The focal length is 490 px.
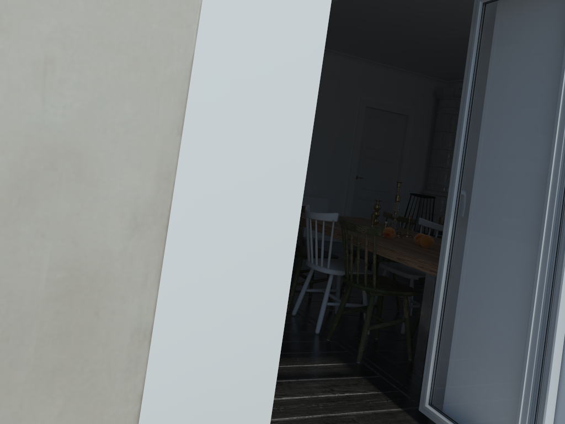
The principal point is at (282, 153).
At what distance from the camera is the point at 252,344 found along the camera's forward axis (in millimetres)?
1145

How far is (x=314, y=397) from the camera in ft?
7.82

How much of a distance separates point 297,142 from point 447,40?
591cm

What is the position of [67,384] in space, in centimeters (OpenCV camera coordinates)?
(-40, 43, 90)

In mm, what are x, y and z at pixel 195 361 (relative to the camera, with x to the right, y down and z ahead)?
(-195, 465, 1090)

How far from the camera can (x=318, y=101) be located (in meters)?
7.96

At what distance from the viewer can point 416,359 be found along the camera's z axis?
288 centimetres

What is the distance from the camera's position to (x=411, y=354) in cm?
309

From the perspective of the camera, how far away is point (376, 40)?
22.9ft

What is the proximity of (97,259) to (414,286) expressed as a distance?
5.04 metres

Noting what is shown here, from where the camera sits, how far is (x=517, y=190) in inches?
610

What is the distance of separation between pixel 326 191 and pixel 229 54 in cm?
708

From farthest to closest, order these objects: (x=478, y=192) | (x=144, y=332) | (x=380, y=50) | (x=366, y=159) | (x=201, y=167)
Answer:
(x=478, y=192) → (x=366, y=159) → (x=380, y=50) → (x=201, y=167) → (x=144, y=332)

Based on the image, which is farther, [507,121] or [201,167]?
[507,121]

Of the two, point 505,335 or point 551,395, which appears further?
point 505,335

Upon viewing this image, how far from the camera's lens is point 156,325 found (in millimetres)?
1052

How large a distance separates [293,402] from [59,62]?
79.1 inches

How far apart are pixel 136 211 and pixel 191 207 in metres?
0.16

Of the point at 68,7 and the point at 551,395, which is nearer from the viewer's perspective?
the point at 68,7

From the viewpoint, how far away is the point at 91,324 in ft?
2.99

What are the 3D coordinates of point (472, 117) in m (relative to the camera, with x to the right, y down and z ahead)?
(6.07, -1.16, 15.57)

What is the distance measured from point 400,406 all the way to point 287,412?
62 cm

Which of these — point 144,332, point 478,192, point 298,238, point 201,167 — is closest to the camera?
point 144,332
